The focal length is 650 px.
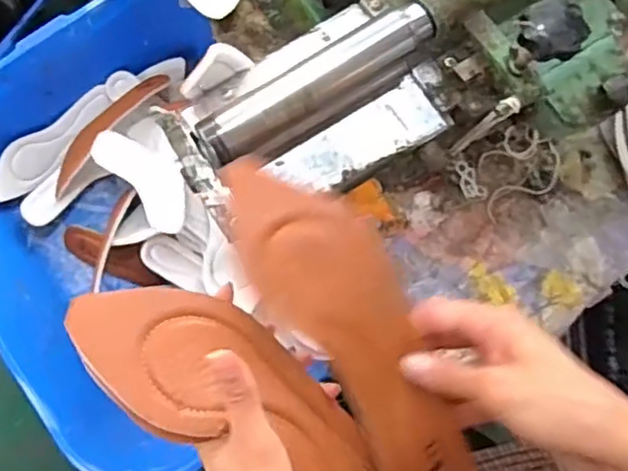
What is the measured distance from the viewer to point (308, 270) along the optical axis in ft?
1.339

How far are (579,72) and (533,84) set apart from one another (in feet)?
0.212

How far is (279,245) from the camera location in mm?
404

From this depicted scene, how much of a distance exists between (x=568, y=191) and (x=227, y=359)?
1.604ft

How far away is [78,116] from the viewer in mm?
955

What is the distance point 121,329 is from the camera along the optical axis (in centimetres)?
36.9

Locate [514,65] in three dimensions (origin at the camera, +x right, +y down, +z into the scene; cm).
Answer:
(13.1, -11.7, 45.8)

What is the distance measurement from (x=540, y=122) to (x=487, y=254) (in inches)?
8.53

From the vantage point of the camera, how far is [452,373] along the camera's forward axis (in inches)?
15.60

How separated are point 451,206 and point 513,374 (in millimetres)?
348

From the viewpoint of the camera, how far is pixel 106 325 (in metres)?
0.367

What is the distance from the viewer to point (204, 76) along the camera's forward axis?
18.42 inches

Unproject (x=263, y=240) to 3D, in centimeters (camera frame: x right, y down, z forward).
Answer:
(-3.3, 0.1, 40.2)

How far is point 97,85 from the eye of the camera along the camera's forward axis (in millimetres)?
951

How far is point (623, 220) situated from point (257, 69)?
43.8 cm

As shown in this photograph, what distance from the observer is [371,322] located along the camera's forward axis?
41.4 cm

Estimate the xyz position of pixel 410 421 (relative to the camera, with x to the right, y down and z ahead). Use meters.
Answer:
(0.052, 0.105, 0.423)
